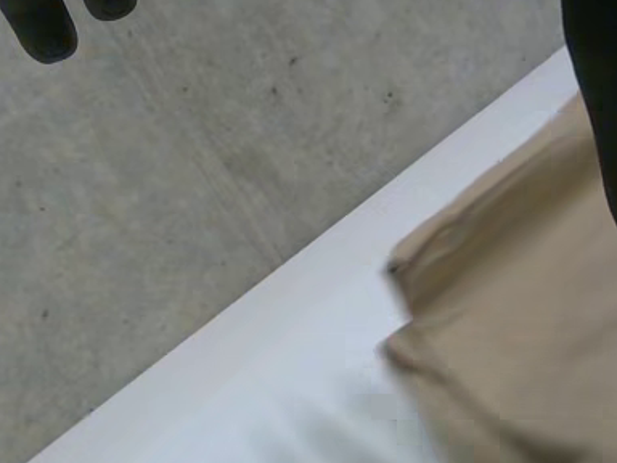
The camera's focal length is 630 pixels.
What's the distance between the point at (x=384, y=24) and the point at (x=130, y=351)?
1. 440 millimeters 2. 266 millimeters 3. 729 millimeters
1

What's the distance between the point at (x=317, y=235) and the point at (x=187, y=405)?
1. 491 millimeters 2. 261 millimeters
2

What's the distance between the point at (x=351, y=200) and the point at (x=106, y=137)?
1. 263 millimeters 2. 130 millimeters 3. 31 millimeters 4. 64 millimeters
1

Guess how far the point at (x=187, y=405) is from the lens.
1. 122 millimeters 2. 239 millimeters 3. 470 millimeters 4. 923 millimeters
3

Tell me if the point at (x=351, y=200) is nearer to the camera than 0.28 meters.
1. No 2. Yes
1

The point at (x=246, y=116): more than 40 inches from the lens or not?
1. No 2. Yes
1

